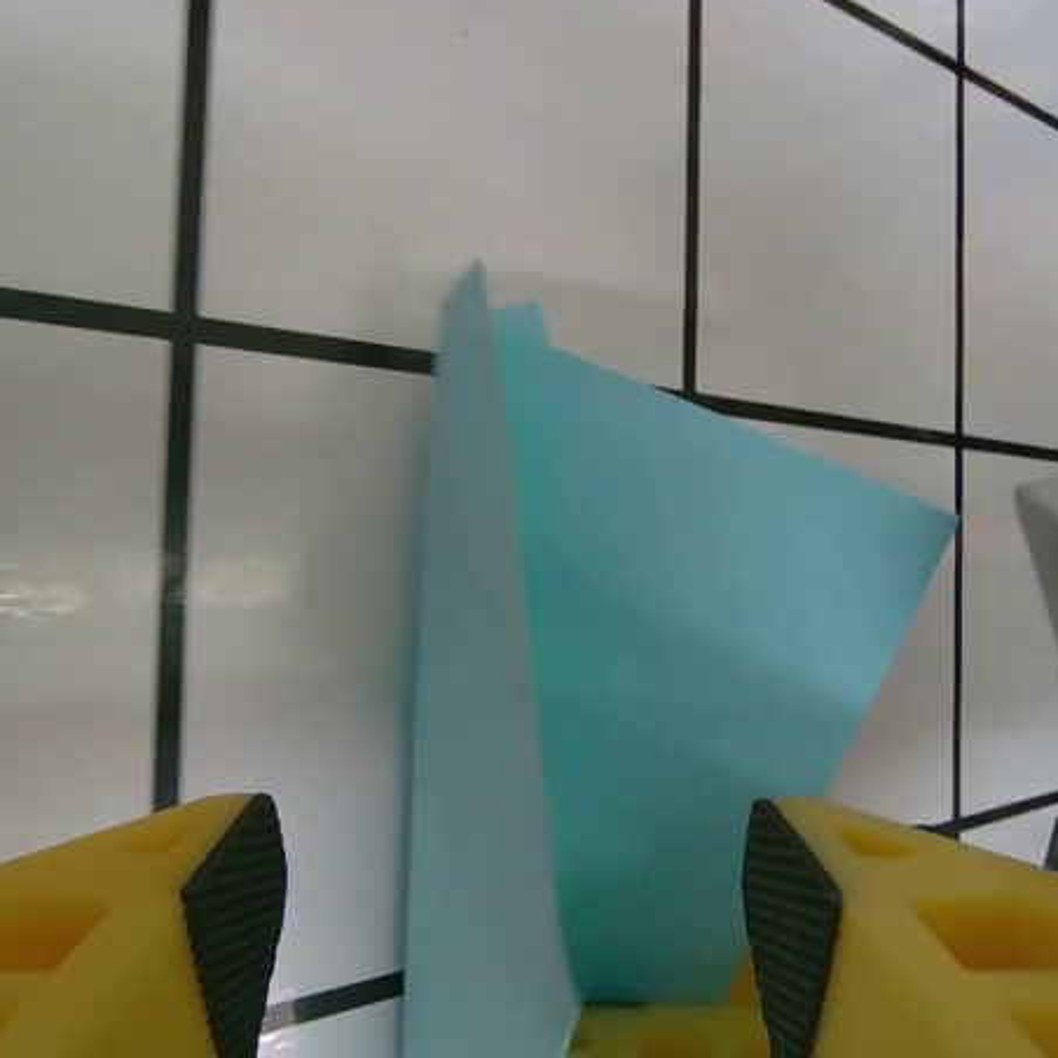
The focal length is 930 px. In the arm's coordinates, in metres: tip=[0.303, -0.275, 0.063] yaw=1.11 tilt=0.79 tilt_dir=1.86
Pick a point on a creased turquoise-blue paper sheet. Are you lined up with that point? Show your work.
Creased turquoise-blue paper sheet: at (670, 654)
Spot straight below the gripper: (293, 743)
Error right in the picture ~ 0.072 m
Error up in the picture ~ 0.009 m
Picture right, in the arm's axes = (cos(yaw), sin(yaw)) = (cos(1.11), sin(1.11)) = (0.445, 0.896)
Picture up, in the arm's axes = (-sin(yaw), cos(yaw)) = (-0.896, 0.445)
Move = error right * picture right + error up * picture up = 0.072 * (0.445, 0.896) + 0.009 * (-0.896, 0.445) = (0.024, 0.069) m
New position = tip + move = (0.303, -0.275) + (0.024, 0.069) = (0.327, -0.206) m
Length of the move = sqrt(0.024**2 + 0.069**2) = 0.073 m
Lined up (within 0.02 m)? 0.073 >= 0.02, so no
